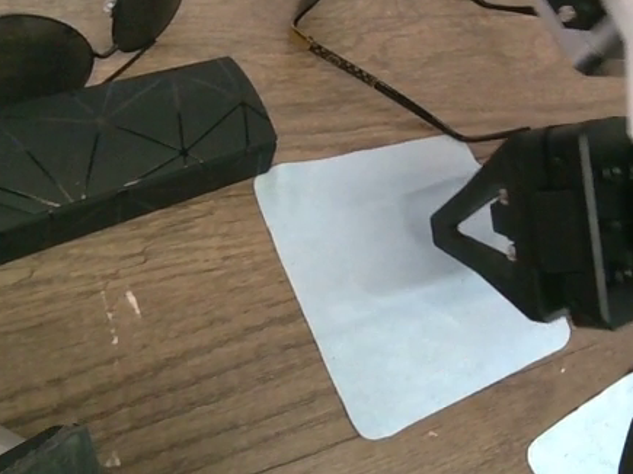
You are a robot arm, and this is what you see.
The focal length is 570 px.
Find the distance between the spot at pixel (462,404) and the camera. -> 26.2 cm
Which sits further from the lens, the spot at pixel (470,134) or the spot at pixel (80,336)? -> the spot at pixel (470,134)
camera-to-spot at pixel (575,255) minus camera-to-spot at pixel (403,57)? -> -18.5 cm
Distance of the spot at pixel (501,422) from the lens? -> 26.3 cm
